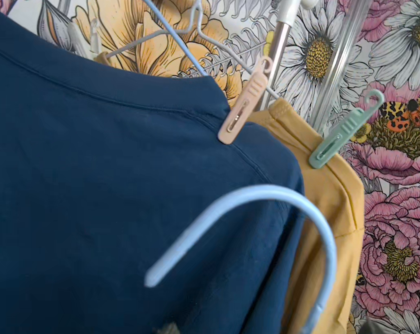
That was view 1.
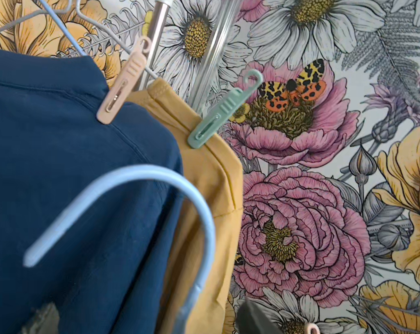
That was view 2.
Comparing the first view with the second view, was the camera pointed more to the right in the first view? no
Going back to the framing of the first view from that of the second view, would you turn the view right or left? left
